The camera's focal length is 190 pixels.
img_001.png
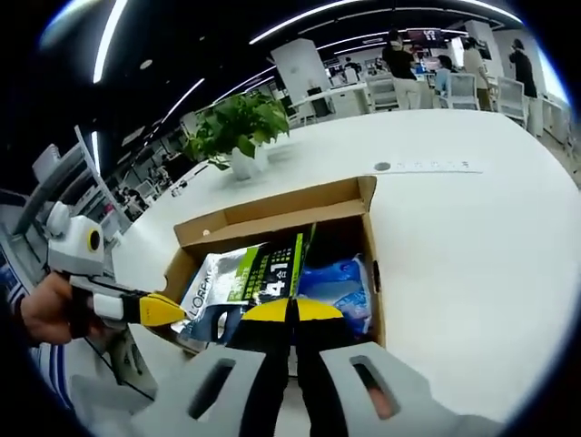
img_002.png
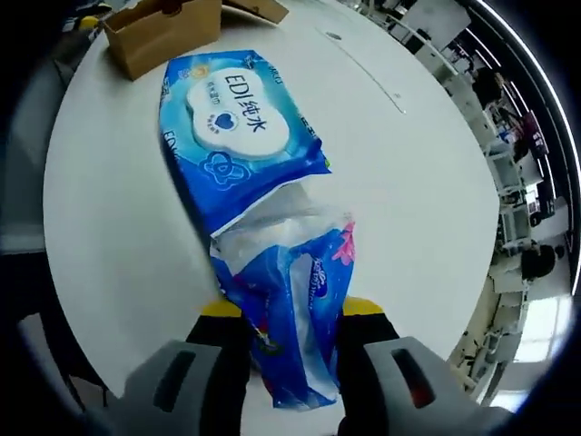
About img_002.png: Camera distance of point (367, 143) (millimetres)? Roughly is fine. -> 215 millimeters
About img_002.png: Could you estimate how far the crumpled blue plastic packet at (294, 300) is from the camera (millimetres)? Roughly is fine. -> 71 millimeters
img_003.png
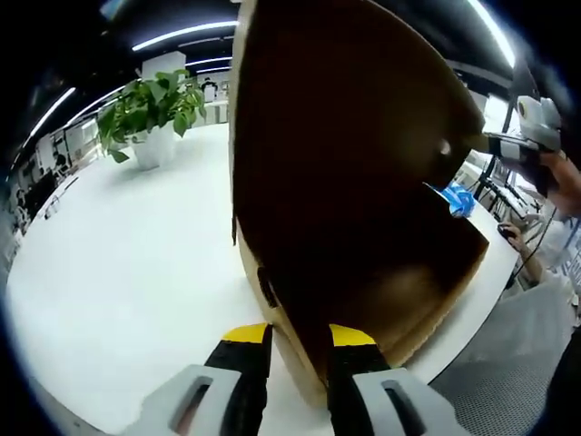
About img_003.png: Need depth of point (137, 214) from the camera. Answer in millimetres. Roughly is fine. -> 268 millimeters
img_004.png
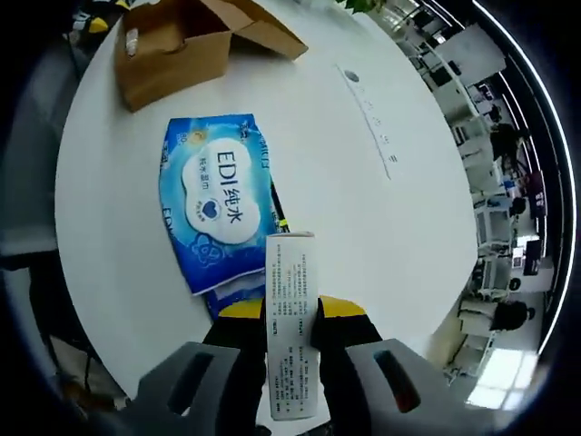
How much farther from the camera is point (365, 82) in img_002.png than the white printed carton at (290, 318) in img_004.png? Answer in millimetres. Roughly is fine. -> 170 millimeters
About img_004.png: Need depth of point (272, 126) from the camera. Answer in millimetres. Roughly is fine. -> 247 millimeters
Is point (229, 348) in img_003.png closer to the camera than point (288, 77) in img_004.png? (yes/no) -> Yes
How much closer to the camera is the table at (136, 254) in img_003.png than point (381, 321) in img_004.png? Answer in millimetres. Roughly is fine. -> 72 millimeters
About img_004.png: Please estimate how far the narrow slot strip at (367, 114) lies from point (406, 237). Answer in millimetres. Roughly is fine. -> 256 millimeters
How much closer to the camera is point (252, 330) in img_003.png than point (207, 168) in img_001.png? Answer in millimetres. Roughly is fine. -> 1135 millimeters
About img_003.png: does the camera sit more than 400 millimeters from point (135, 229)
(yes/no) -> No
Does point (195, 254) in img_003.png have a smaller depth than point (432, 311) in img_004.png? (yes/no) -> Yes
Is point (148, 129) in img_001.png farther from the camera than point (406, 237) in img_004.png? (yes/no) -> Yes
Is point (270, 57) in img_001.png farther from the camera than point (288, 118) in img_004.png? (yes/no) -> Yes
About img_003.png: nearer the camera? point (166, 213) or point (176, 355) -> Point (176, 355)
